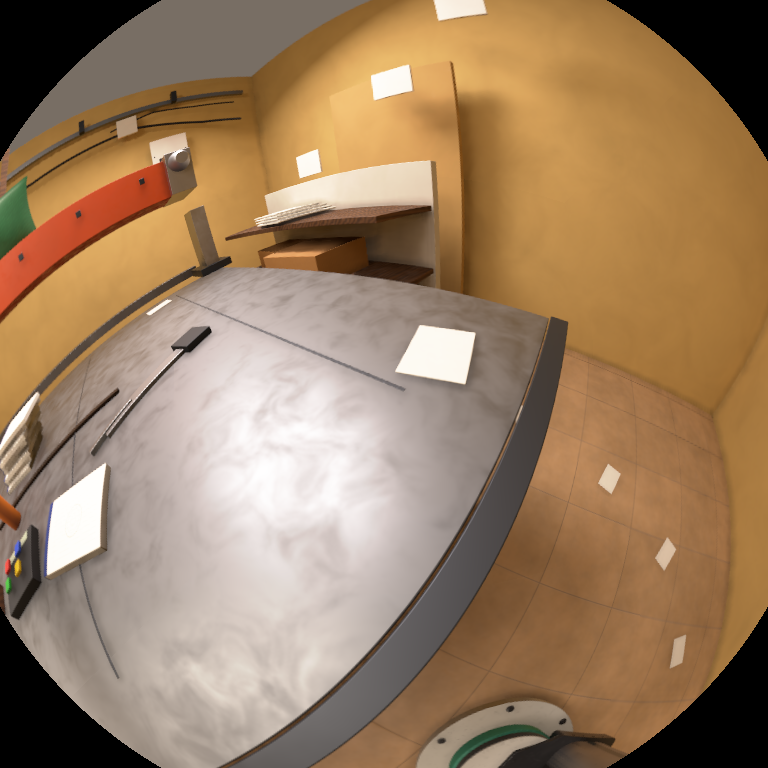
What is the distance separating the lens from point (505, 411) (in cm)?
27.7

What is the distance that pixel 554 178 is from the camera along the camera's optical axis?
91.7 centimetres

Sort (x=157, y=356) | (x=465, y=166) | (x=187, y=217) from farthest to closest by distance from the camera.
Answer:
(x=465, y=166), (x=187, y=217), (x=157, y=356)

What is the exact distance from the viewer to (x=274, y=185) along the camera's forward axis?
2.070 metres

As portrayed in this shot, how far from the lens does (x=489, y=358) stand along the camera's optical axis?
34.8 centimetres

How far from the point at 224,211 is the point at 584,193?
2.870 meters

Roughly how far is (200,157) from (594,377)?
140.96 inches

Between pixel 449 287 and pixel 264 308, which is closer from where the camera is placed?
pixel 264 308

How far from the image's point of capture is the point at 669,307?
84.8 cm

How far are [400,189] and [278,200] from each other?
38.32 inches

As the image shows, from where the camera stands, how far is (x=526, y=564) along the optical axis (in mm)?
667

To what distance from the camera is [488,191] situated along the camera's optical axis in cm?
119.8

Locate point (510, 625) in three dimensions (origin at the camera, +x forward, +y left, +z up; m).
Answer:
(0.522, -0.393, -0.750)

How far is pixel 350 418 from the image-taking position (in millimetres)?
294

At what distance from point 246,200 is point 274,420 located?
2848mm

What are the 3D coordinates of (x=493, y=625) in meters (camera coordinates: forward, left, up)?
(0.536, -0.338, -0.745)

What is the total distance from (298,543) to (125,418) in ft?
1.437

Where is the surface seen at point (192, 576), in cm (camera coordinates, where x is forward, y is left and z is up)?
(15.8, 17.9, -18.0)

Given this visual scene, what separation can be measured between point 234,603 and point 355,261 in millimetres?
1288

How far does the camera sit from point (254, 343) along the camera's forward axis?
1.468 feet

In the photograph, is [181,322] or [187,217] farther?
[187,217]

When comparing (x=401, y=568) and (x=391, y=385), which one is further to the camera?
(x=391, y=385)

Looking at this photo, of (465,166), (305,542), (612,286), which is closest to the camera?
(305,542)
